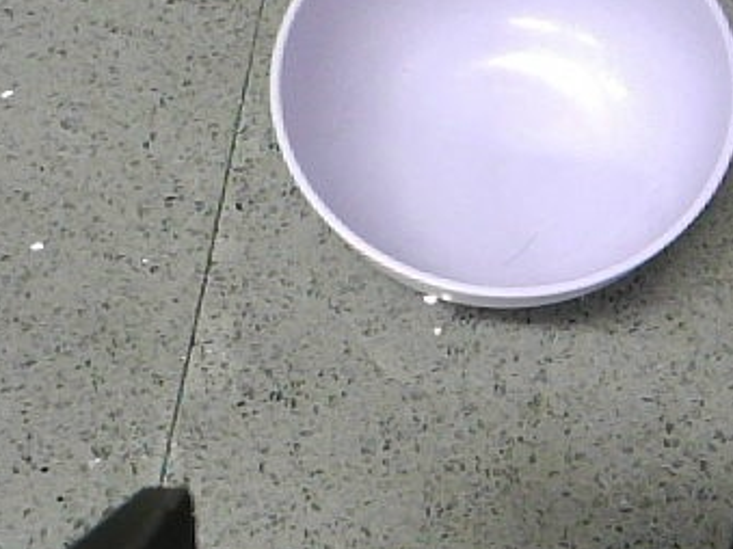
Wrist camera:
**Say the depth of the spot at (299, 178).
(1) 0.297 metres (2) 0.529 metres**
1

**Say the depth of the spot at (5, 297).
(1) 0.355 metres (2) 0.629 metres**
1

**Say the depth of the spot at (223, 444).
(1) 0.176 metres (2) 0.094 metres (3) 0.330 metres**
3

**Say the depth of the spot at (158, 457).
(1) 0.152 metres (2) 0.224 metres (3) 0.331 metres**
3

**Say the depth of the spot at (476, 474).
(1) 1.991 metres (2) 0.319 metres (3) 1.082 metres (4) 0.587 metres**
2

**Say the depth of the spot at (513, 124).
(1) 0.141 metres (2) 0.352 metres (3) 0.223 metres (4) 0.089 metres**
2

